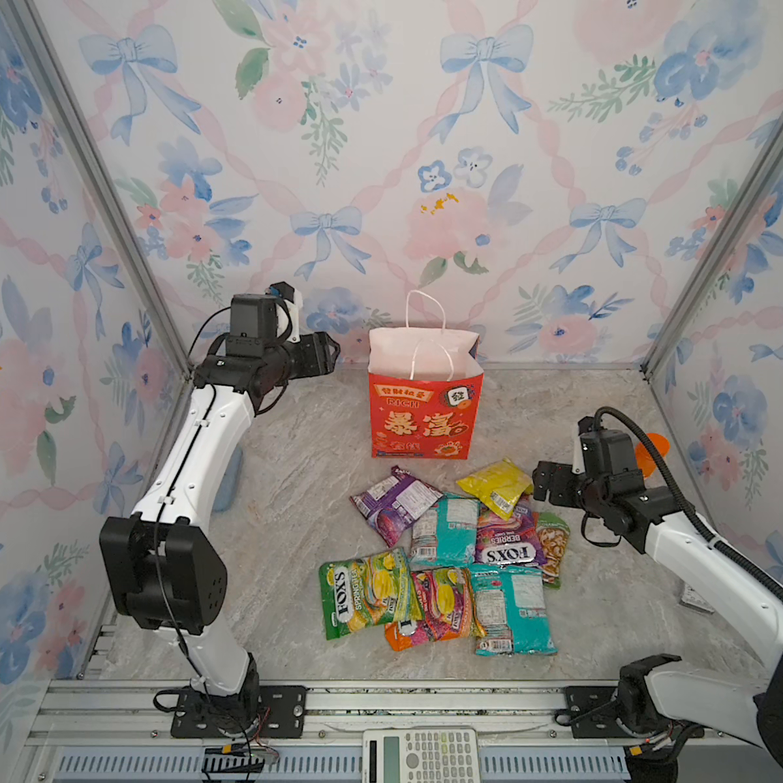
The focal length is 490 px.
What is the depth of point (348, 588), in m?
0.855
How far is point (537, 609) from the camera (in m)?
0.836
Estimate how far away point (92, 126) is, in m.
0.835
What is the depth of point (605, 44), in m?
0.761
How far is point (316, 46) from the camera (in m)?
0.762
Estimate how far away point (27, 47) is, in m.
0.719
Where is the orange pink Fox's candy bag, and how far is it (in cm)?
(443, 596), 84.0 cm
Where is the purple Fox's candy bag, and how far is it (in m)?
(517, 539), 0.900 m
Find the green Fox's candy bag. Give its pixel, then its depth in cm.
(361, 593), 84.3 cm
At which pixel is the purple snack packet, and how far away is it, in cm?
(388, 506), 94.5 cm
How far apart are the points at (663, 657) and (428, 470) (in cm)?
51.7
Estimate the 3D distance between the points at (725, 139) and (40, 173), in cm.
114.4
